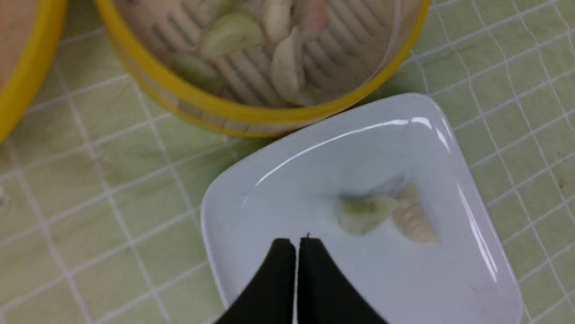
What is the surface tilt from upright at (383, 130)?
Around 72 degrees.
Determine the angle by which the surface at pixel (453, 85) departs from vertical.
Around 90 degrees.
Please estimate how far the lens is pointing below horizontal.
Around 73 degrees.
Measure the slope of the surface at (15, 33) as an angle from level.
Around 31 degrees.
